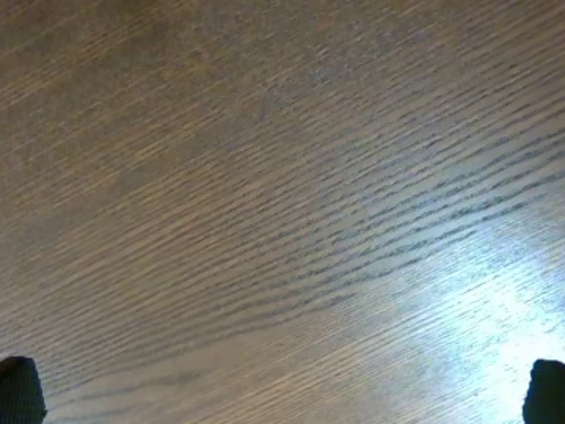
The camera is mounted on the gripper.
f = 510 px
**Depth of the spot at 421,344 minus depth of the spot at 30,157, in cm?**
Measured from the camera, the spot at 421,344 sits behind the spot at 30,157 by 4.2 centimetres.

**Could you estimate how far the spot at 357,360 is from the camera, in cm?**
In this image, the depth of the spot at 357,360 is roughly 23.1 centimetres.

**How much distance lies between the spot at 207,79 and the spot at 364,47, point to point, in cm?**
The distance of the spot at 207,79 from the spot at 364,47 is about 5.9 centimetres.

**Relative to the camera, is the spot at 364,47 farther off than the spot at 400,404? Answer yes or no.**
no

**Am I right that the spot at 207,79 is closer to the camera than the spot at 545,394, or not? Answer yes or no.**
no

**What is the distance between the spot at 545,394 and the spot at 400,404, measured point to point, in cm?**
Measured in 3D, the distance from the spot at 545,394 to the spot at 400,404 is 16.1 centimetres.

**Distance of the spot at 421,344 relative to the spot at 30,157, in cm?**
In the real scene, the spot at 30,157 and the spot at 421,344 are separated by 18.1 centimetres, point to point.

